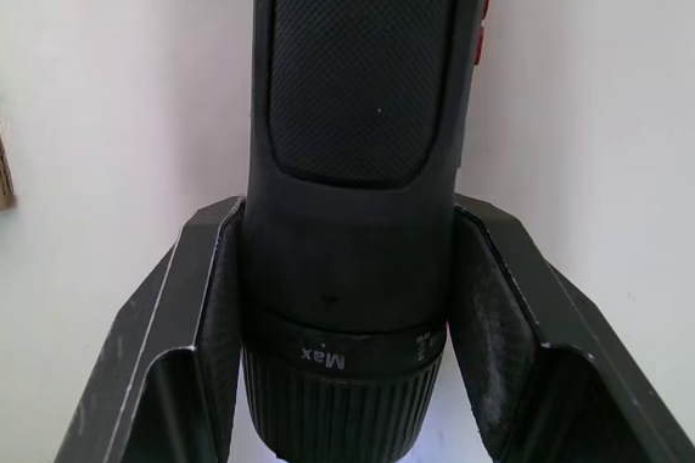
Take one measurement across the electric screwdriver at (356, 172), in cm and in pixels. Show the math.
Actual size ≈ 3.2 cm
Endpoints: (249, 167), (455, 178)
Size in the image = √((455 - 249)² + (178 - 167)²) = 206 px
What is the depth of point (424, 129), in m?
0.07
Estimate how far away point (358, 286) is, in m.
0.07
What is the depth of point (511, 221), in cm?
7.6
